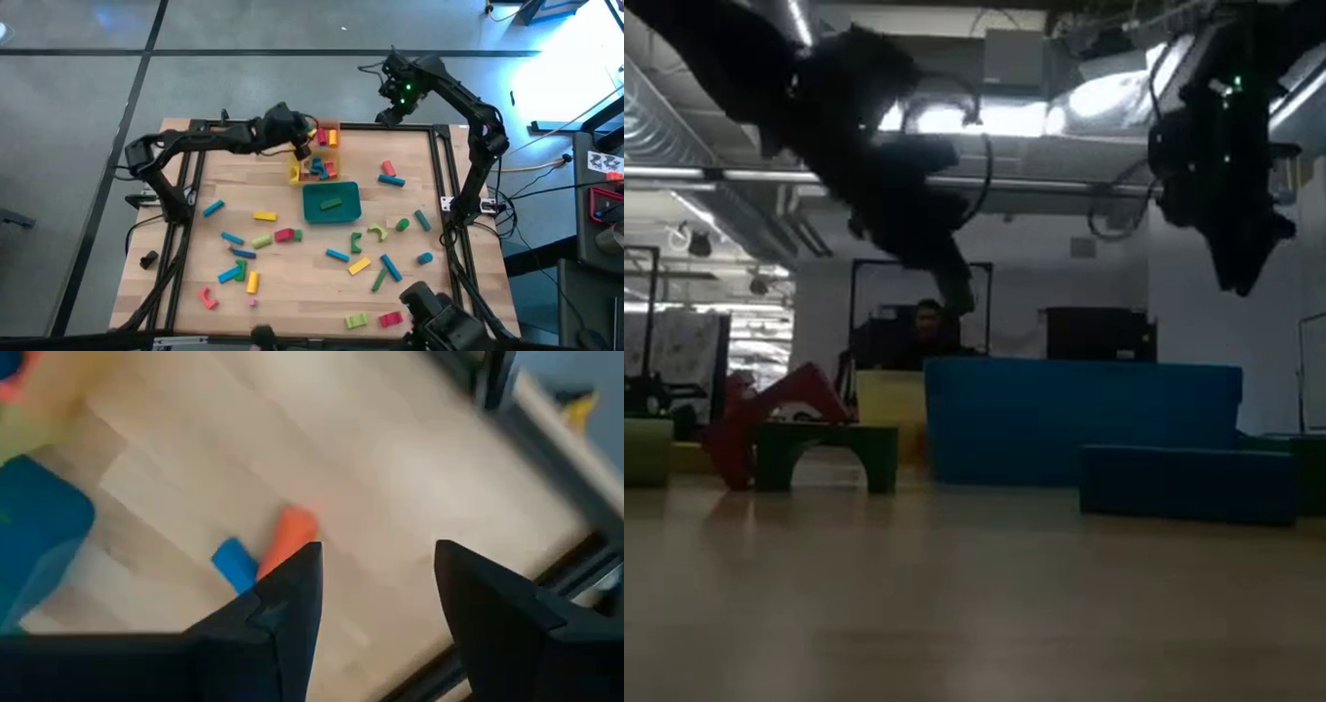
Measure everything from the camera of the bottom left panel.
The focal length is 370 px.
Give the horizontal offset in the image from the fingertips to the blue block at column 233, row 560. (in centimeters) Roughly is fine. Answer: 9 left
Does the orange block at column 292, row 534 lie left or right of the jaws? Answer: left
